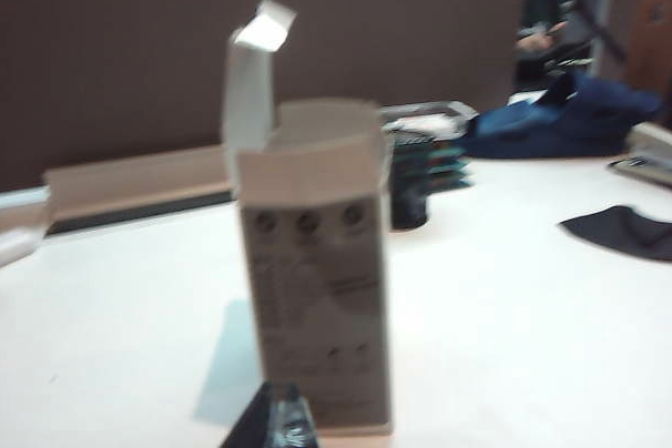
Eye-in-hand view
The mask box located at (315, 298) lies roughly 18.3 cm from the fingertips.
